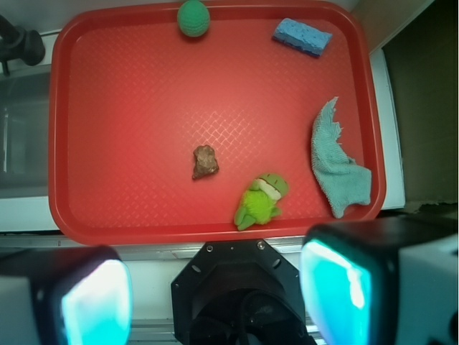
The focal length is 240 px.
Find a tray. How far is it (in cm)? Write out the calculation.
Position in the image: (128, 107)
Edge pixels: (49, 128), (376, 112)
Apparent size = √((376 − 49)² + (128 − 112)²) = 327 px
True size ≈ 40.5 cm
Distance from the camera = focal length × true size / apparent size = 240 × 40.5 / 327 = 29.7 cm
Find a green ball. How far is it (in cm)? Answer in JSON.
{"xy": [194, 18], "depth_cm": 27.6}
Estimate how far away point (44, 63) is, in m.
0.298
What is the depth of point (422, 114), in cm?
26.0
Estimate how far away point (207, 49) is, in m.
0.301
